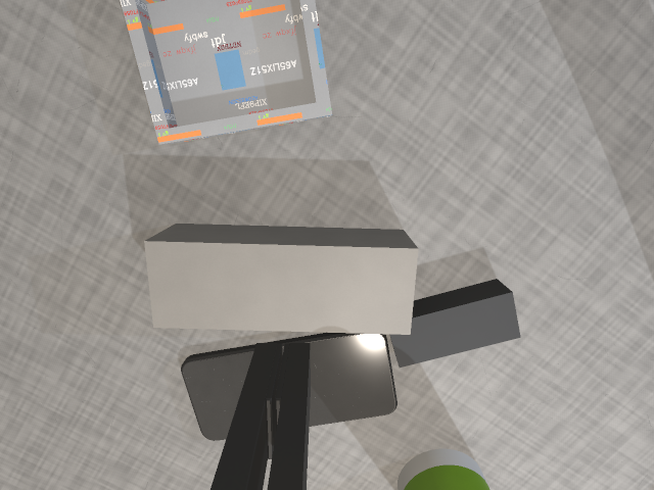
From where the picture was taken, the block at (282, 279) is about 20.9 cm away.
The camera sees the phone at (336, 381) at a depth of 26.7 cm.
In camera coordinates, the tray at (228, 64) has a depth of 21.7 cm.
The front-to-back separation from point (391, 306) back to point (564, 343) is 5.4 cm.
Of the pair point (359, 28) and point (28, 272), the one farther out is point (28, 272).
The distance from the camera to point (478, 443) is 29.0 cm.
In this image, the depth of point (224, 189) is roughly 24.0 cm.
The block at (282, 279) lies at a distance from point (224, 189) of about 7.3 cm.
